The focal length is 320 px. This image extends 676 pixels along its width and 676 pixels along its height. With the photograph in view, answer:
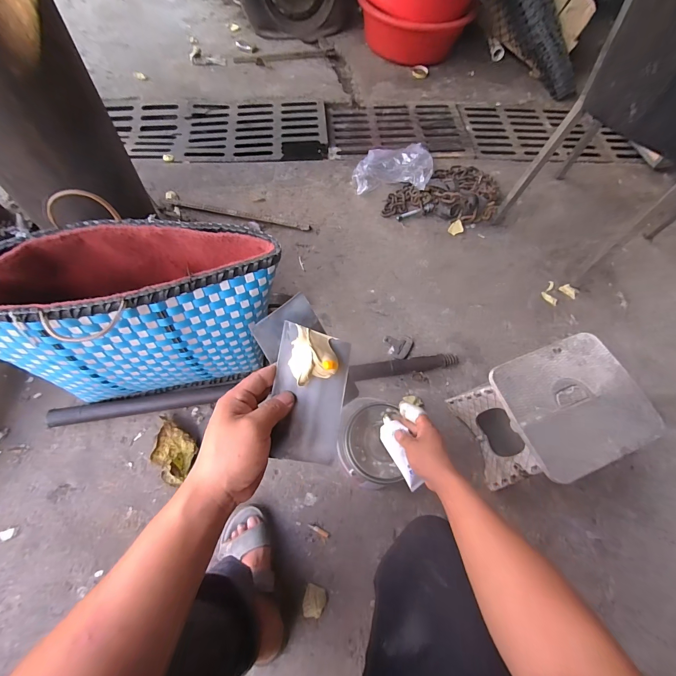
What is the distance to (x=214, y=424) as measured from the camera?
0.28m

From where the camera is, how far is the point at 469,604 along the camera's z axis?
375 millimetres

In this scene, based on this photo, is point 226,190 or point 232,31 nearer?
point 226,190

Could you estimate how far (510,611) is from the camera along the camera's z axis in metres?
0.32

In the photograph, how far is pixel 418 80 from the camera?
157.6 cm

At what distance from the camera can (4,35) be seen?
0.47 m

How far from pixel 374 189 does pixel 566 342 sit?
0.83 metres

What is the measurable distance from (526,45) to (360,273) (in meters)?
1.58

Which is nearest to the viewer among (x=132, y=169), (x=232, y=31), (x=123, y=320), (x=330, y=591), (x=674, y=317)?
(x=123, y=320)

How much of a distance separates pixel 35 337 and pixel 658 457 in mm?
1388

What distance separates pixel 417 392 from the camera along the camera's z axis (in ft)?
2.75

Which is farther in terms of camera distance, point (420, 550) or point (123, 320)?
point (123, 320)

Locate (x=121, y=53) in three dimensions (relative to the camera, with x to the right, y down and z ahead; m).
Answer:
(-0.992, -1.306, 1.457)

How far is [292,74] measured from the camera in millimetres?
1580

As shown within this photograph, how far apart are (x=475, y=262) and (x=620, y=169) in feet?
2.91

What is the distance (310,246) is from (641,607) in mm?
1213

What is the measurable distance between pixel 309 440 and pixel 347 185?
1092 millimetres

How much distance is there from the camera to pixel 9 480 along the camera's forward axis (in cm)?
71.0

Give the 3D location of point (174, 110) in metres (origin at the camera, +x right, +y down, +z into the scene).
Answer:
(-0.732, -1.022, 1.427)

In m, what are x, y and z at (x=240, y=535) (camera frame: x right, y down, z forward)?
(-0.198, 0.401, 0.644)

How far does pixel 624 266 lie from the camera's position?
1115mm

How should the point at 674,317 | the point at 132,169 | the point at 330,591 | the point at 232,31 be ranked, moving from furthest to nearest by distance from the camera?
the point at 232,31 > the point at 674,317 > the point at 132,169 > the point at 330,591

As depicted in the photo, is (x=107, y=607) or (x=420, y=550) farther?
(x=420, y=550)
